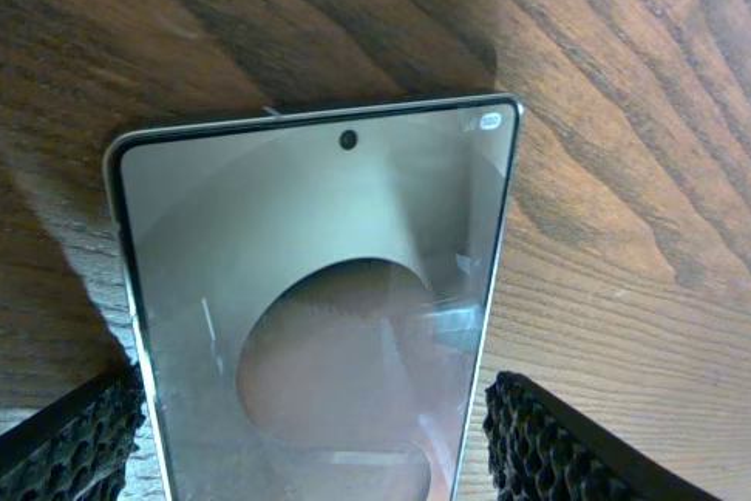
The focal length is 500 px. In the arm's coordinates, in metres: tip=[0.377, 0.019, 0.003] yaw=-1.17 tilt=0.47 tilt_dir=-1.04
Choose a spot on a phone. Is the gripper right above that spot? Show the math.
Phone: pixel (311, 221)
Going straight down, the gripper lands at: (283, 363)
Error right in the picture ≈ 0.006 m
Error up in the picture ≈ 0.031 m
Picture right, in the arm's axes = (cos(yaw), sin(yaw)) = (cos(-1.17), sin(-1.17)) = (0.390, -0.921)
Picture up, in the arm's axes = (-sin(yaw), cos(yaw)) = (0.921, 0.390)
Move = error right × picture right + error up × picture up = 0.006 × (0.390, -0.921) + 0.031 × (0.921, 0.390) = (0.031, 0.007) m
New position = tip + move = (0.377, 0.019) + (0.031, 0.007) = (0.408, 0.026) m
Length of the move = √(0.031² + 0.007²) = 0.032 m
Lined up (within 0.02 m)? 0.032 ≥ 0.02, so no
